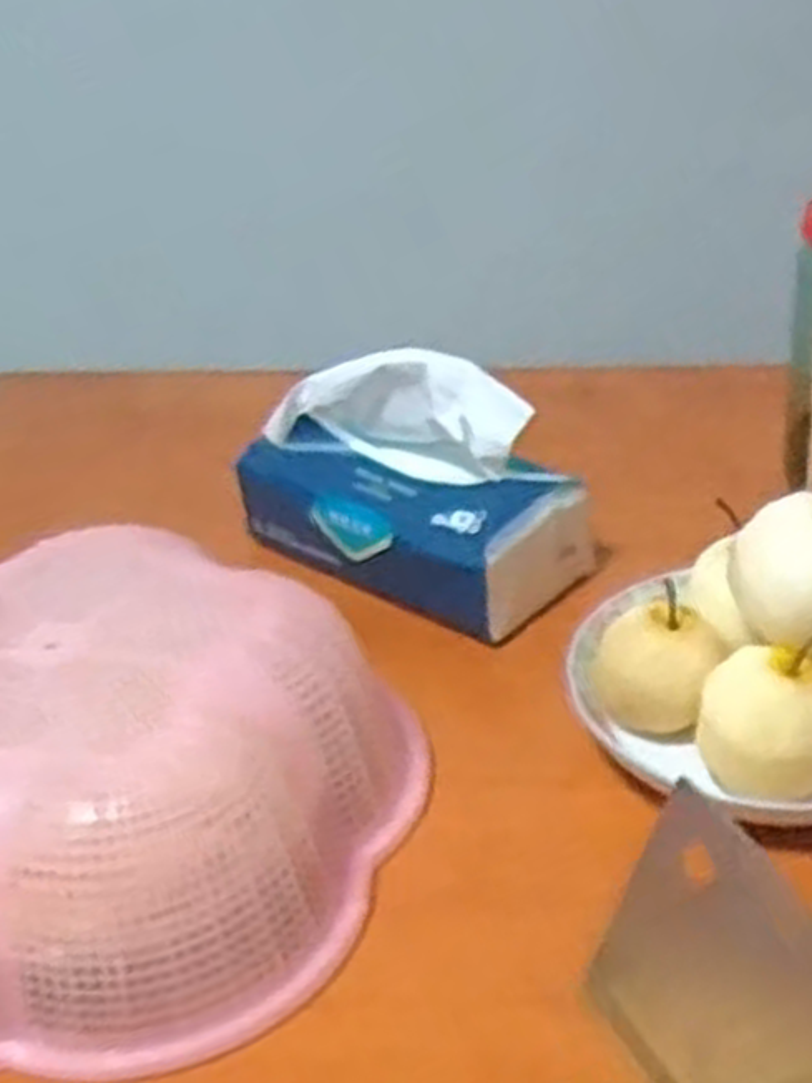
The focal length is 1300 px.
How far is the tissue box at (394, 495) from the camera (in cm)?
67.7
